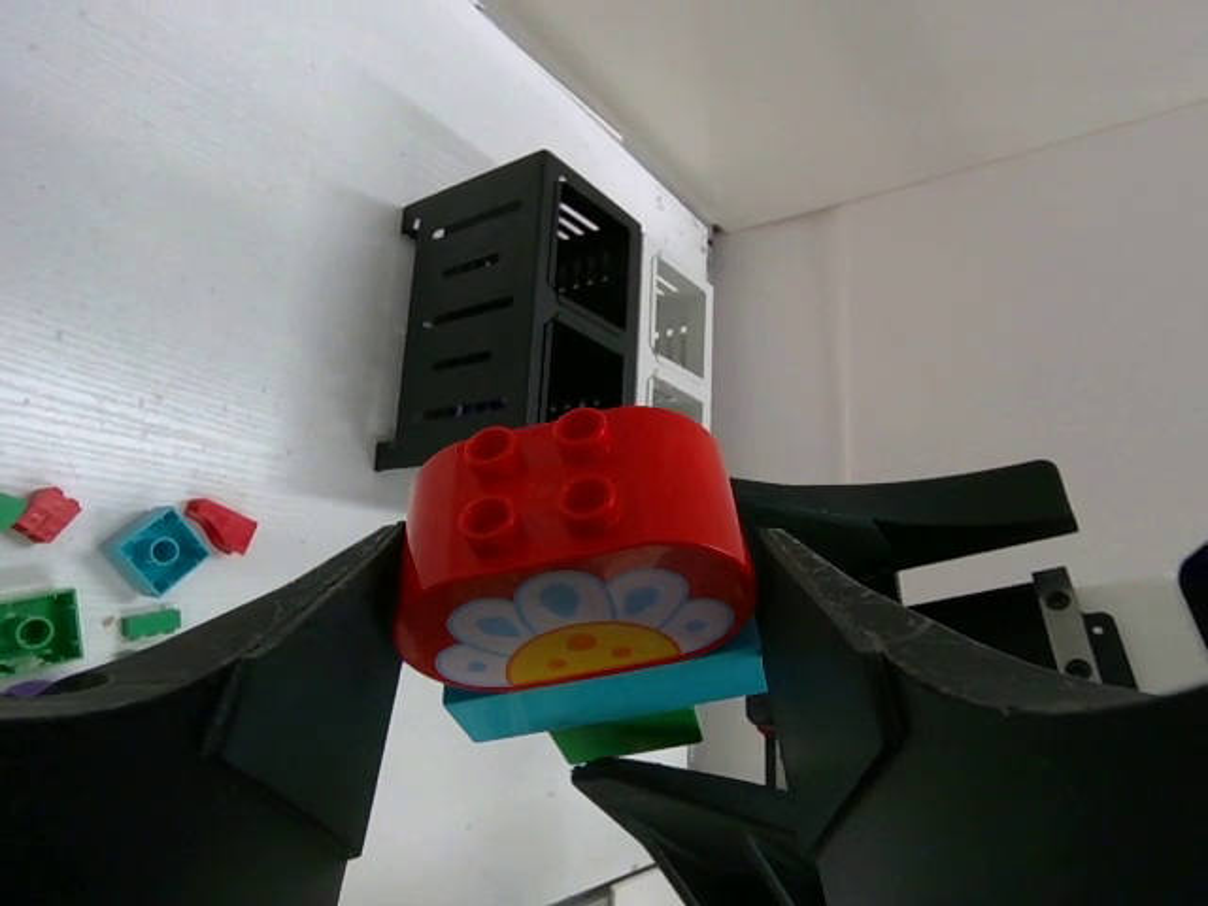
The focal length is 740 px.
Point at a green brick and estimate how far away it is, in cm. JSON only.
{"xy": [655, 731], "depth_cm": 16.1}
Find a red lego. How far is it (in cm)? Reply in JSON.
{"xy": [576, 548], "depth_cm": 11.4}
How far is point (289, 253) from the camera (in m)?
0.44
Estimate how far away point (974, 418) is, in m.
0.74
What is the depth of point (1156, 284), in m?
0.68
